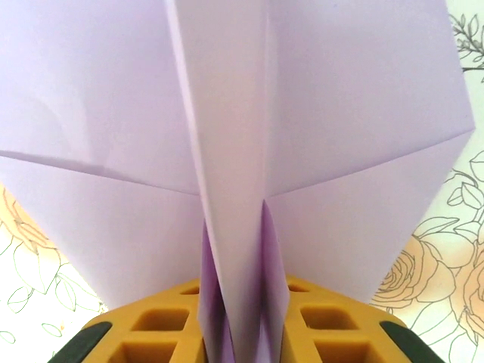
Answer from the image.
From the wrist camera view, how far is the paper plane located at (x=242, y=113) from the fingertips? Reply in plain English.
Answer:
The distance separating the paper plane located at (x=242, y=113) from the fingertips is 5.4 centimeters.
